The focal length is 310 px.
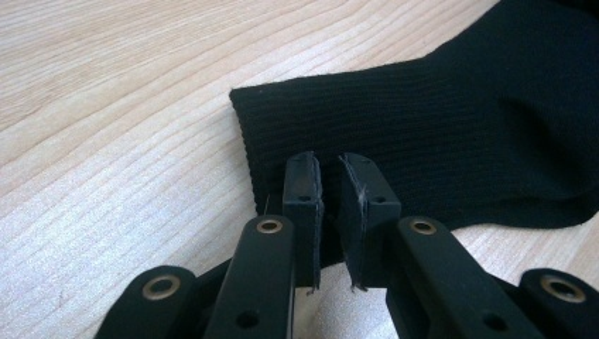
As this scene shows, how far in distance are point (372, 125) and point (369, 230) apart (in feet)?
0.186

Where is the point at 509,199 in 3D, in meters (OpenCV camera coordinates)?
(0.085, 0.012, 0.123)

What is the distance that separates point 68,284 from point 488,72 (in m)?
0.210

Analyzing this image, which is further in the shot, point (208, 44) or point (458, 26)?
point (458, 26)

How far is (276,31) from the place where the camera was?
6.21 inches

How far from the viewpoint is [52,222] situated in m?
0.103

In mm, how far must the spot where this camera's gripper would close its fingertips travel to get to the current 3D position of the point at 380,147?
27

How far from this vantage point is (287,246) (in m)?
0.064

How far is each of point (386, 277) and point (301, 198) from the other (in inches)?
1.16

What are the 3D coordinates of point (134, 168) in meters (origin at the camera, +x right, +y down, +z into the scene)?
(-0.062, 0.000, 0.116)

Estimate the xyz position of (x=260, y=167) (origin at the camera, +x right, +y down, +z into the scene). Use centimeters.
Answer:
(-1.3, -0.1, 10.3)

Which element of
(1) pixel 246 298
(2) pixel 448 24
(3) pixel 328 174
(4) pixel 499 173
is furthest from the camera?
(2) pixel 448 24

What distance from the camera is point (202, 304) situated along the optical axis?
6.2 cm

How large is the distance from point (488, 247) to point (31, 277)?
0.540ft

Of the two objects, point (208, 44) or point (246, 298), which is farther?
point (208, 44)

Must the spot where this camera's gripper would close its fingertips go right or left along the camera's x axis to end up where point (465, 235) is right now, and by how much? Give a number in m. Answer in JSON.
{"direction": "right", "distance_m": 0.053}

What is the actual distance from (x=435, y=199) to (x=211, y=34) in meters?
0.127

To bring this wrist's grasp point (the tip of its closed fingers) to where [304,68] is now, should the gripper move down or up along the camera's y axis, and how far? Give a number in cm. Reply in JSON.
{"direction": "up", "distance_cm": 5.7}

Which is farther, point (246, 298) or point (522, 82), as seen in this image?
point (522, 82)

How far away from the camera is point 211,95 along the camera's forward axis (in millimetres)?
135

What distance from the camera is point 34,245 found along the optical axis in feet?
0.327

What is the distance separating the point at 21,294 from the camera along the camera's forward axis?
0.307 ft

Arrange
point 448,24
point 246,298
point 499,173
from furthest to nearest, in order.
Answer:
1. point 448,24
2. point 499,173
3. point 246,298

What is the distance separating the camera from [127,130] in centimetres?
12.2

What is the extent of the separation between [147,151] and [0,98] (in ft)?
0.203

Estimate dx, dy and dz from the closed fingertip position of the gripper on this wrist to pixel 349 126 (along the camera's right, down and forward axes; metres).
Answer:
(0.010, -0.024, 0.004)

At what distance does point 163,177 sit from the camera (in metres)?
0.116
